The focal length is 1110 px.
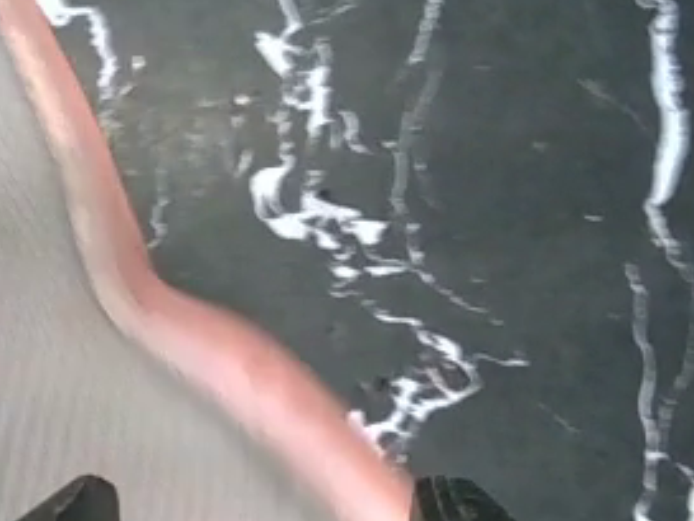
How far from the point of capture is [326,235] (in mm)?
242

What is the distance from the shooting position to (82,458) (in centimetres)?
22.3

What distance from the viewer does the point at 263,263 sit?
238 millimetres

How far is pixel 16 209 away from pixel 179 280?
3.6 cm

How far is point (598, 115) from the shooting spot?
0.865 ft

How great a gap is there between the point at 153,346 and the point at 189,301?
0.043ft

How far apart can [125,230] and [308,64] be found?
0.173 feet

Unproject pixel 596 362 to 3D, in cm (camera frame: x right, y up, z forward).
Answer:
(6.0, -2.5, 26.7)

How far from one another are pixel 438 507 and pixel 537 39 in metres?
0.149

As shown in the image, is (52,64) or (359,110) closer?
(52,64)

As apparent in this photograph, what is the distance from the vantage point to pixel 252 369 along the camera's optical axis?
0.764 ft

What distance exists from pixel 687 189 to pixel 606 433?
6.3cm

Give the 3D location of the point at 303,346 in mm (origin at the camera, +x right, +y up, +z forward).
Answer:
(-10, -19, 242)

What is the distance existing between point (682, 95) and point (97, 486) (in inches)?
7.10

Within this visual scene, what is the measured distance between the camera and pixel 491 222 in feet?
0.839

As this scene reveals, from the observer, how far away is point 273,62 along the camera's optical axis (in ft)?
0.777

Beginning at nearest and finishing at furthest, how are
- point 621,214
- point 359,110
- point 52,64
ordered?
point 52,64, point 359,110, point 621,214

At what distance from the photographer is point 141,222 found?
0.229 metres

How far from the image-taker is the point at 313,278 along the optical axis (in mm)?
242

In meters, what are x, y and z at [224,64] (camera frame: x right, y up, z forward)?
(-0.025, 0.040, 0.233)

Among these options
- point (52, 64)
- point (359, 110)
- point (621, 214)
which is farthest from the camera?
point (621, 214)
